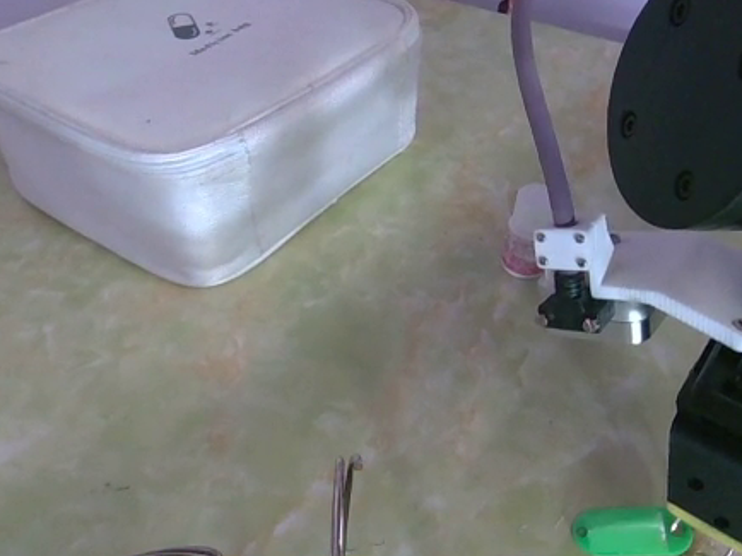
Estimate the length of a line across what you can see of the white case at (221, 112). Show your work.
True size ≈ 29.4 cm
Endpoints: (20, 192), (420, 35)
Apparent size = √((420 - 20)² + (192 - 35)²) = 430 px
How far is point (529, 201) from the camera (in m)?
0.38
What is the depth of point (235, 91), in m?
0.39
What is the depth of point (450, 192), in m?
0.47
